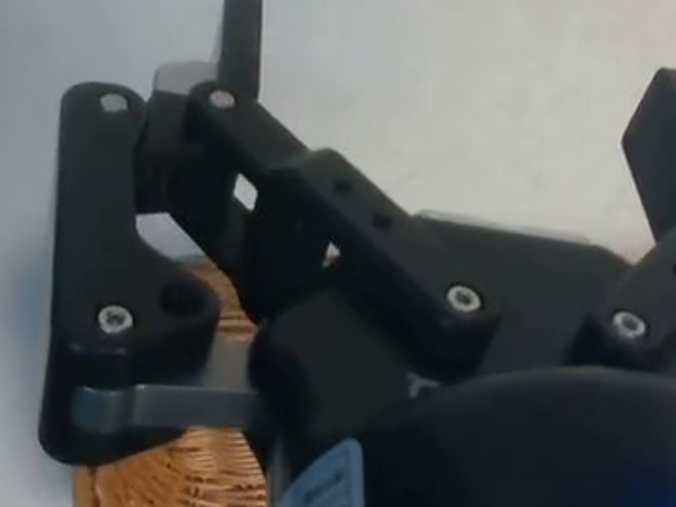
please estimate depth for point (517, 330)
14.3 cm.
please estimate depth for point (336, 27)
37.6 cm.
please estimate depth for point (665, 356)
14.0 cm.
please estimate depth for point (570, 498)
10.8 cm.
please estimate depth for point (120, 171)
16.4 cm.
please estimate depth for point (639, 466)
11.2 cm.
